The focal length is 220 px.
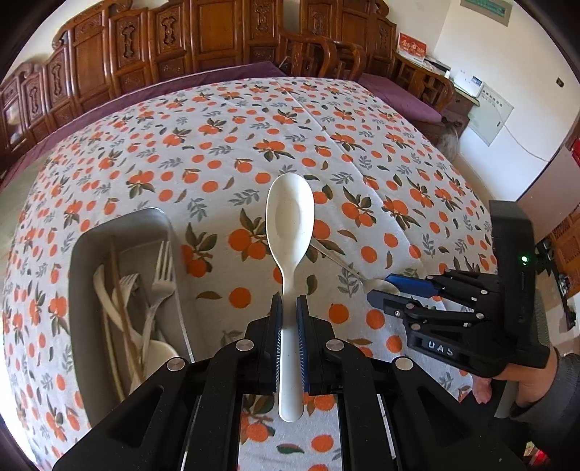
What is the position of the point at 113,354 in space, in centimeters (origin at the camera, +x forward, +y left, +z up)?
(14.9, 17.4, -10.7)

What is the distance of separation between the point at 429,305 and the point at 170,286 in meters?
0.29

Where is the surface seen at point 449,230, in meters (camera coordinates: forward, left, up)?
(0.285, -0.251, 0.025)

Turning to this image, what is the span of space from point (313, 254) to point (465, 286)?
0.533ft

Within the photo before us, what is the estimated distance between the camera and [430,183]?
0.34 metres

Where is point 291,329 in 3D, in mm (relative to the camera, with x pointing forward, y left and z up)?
(116, -1, -45)

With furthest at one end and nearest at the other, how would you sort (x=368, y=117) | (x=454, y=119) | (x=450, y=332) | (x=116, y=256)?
1. (x=454, y=119)
2. (x=368, y=117)
3. (x=116, y=256)
4. (x=450, y=332)

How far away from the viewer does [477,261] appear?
26.4 cm

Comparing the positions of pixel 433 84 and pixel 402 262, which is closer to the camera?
pixel 402 262

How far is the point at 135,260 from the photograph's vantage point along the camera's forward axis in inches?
8.02

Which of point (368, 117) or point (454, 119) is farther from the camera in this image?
point (454, 119)

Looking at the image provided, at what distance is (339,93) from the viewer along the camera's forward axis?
0.49 metres

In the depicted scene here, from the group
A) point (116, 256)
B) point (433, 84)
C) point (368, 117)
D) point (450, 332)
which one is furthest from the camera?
point (433, 84)

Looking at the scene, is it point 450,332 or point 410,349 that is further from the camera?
point 410,349

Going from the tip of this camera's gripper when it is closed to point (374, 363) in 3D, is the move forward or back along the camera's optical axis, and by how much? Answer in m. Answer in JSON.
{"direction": "back", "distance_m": 0.057}

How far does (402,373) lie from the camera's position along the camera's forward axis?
0.06m

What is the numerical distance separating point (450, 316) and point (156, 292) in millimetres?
262

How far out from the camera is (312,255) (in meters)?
0.24

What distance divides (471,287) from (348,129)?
1.178 ft

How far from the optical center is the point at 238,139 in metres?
0.33

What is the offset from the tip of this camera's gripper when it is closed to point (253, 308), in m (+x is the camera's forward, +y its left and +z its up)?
(0.070, 0.034, -0.023)

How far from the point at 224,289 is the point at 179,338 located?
2.61 inches

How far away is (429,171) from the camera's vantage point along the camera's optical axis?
1.172ft

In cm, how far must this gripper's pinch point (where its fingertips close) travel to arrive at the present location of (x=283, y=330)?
1.9

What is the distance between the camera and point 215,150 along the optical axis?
1.005ft

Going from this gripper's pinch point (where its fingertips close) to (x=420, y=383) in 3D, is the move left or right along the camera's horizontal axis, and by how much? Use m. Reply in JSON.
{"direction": "right", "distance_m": 0.044}

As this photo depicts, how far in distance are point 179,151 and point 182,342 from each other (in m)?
0.28
